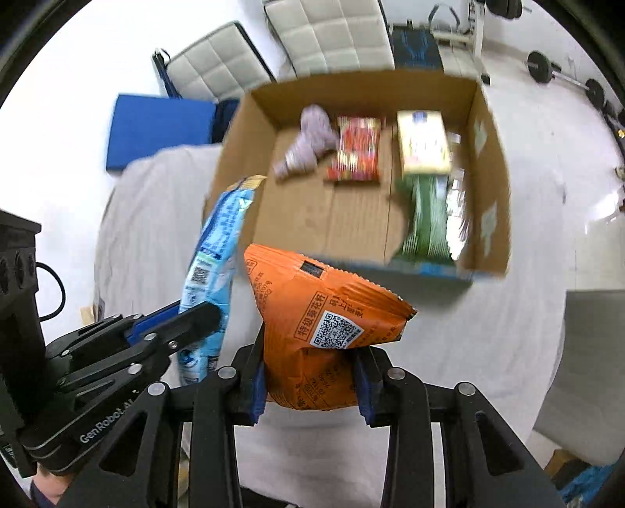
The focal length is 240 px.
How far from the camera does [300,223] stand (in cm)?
32.9

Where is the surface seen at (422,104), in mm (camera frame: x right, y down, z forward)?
(156, -226, 263)

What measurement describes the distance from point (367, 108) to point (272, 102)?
15.3 centimetres

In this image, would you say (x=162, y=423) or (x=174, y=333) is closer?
(x=162, y=423)

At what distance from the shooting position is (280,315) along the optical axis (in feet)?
0.270

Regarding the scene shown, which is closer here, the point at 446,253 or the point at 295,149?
the point at 446,253

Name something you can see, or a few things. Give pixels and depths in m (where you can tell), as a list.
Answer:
- yellow packet (421,143): 0.241 m
- red packet (357,148): 0.302 m
- blue mat (156,129): 0.594 m
- orange snack bag (312,312): 0.079 m
- box (492,163)
- blue packet (218,238): 0.140 m

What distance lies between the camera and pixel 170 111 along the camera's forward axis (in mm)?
610

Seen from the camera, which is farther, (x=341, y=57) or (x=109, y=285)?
(x=341, y=57)

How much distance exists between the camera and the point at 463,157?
26.1 centimetres

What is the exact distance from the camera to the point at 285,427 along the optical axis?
0.288 m

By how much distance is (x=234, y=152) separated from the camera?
1.009 ft

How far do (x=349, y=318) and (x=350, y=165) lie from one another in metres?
0.275

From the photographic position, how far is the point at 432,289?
26.0cm

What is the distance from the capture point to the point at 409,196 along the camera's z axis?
27.8 centimetres

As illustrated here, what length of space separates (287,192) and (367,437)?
363mm

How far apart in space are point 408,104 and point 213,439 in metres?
0.389

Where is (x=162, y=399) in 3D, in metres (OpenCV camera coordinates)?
(-0.047, 0.043, 0.056)
